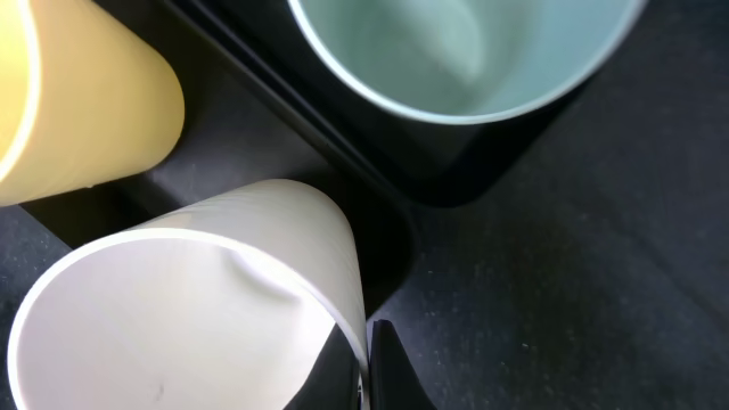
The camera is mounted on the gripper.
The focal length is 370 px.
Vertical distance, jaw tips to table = 0.070 metres.
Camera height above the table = 0.162 metres.
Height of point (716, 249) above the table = 0.000 metres.
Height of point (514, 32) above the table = 0.017 metres.
